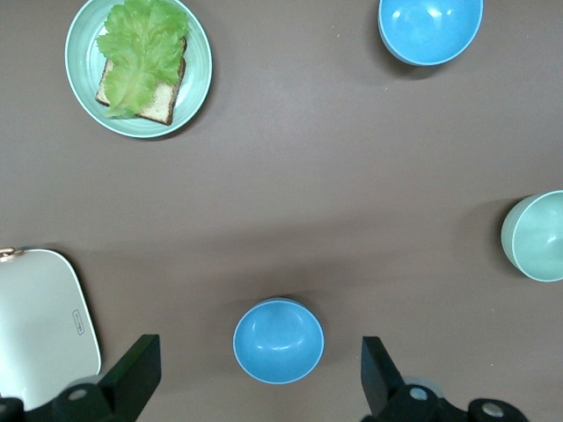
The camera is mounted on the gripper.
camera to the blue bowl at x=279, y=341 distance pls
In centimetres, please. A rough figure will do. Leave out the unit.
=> 54
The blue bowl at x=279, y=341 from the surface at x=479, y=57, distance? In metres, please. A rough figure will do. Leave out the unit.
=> 0.52
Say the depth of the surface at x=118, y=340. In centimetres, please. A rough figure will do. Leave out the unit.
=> 55
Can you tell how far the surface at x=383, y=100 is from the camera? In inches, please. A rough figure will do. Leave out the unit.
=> 19
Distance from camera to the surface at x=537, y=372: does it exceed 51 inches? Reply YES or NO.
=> NO
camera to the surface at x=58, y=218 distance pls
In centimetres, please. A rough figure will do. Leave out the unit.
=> 52
